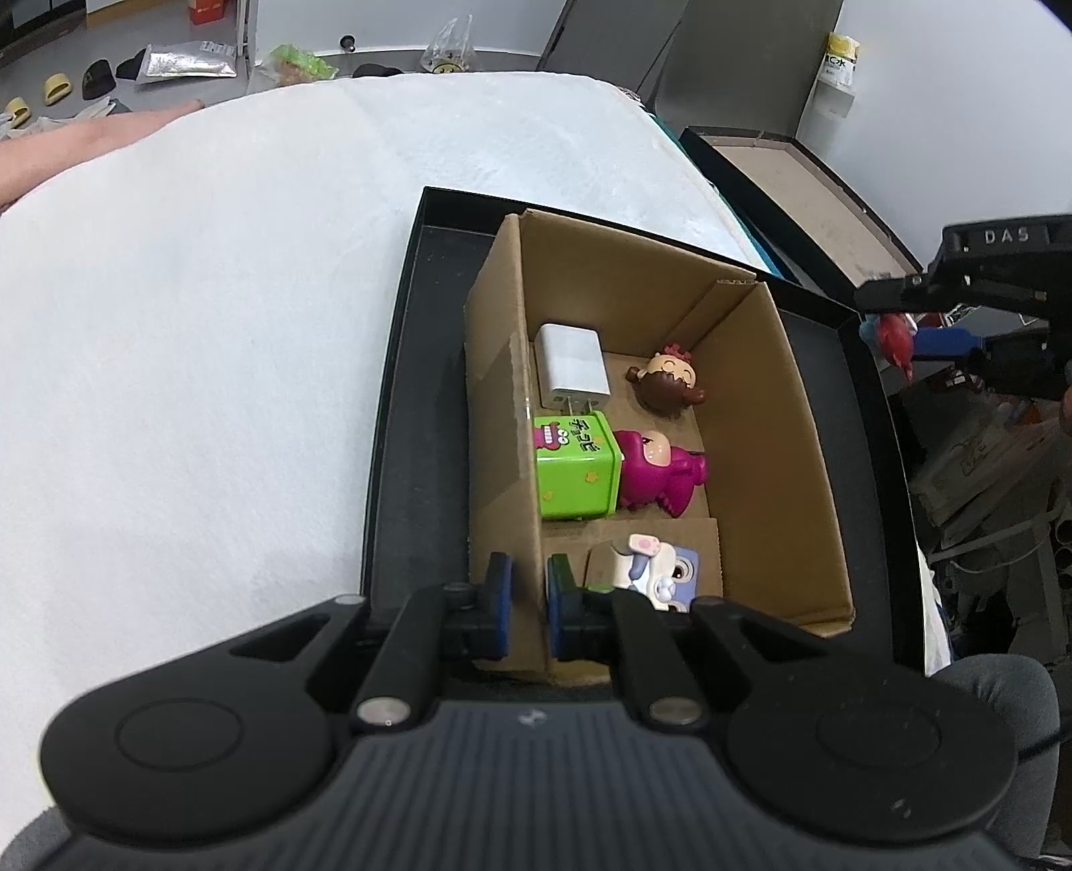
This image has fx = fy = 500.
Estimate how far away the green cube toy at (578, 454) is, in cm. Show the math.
Actual span ≈ 4.8 cm
Opposite edges: (575, 415), (584, 518)
Span in the image = √((584 − 575)² + (518 − 415)²) = 103 px
Depth = focal length × actual span ÷ span in the image = 500 × 4.8 ÷ 103 = 23.3 cm
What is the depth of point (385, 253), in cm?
30.5
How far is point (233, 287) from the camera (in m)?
0.26
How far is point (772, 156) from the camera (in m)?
0.66
